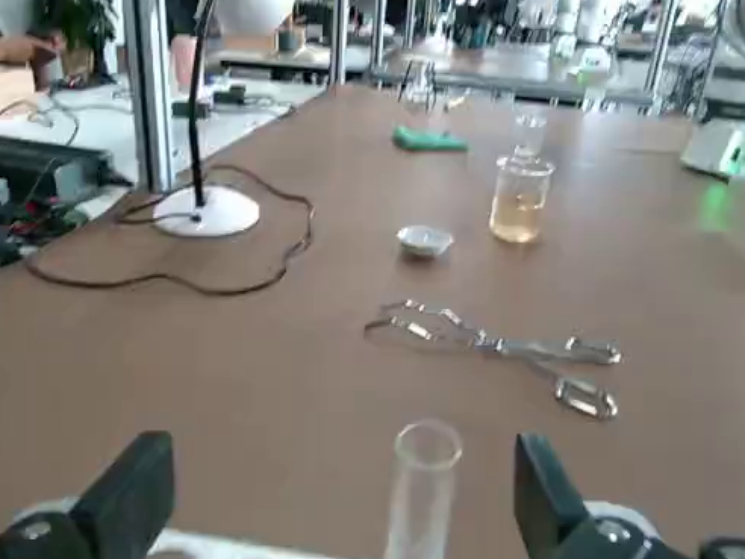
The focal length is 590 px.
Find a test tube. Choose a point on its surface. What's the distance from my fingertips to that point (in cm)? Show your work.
Where the fingertips would meet: at (348, 441), depth: about 15.6 cm
Test tube: at (426, 446), depth: about 16.4 cm
Ahead = object depth - fingertip depth = 16.4 - 15.6 = 0.8 cm
Right of the fingertips: about 2.1 cm
Down from the fingertips: about 0.4 cm
Total distance = sqrt(ahead^2 + right^2 + down^2) = sqrt(0.8^2 + 2.1^2 + 0.4^2) = 2.3 cm
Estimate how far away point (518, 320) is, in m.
0.596
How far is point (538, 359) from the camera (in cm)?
52.9
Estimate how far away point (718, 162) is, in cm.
117.2
